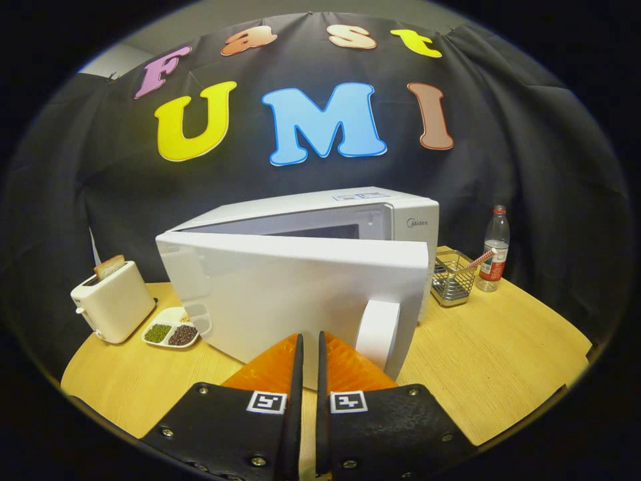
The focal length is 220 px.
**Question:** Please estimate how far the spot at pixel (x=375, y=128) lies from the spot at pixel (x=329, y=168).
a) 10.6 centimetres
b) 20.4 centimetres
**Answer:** b) 20.4 centimetres

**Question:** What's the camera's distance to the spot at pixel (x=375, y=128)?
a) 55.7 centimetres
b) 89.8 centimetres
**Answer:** a) 55.7 centimetres

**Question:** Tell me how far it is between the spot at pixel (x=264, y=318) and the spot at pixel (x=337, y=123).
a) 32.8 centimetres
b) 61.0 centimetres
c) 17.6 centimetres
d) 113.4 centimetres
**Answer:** b) 61.0 centimetres

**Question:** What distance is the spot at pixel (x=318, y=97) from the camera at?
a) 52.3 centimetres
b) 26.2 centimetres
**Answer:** a) 52.3 centimetres

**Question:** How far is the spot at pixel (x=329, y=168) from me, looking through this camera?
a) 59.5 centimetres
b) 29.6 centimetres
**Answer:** a) 59.5 centimetres

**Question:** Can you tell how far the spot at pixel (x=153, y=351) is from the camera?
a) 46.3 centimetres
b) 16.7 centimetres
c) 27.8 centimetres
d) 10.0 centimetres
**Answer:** c) 27.8 centimetres

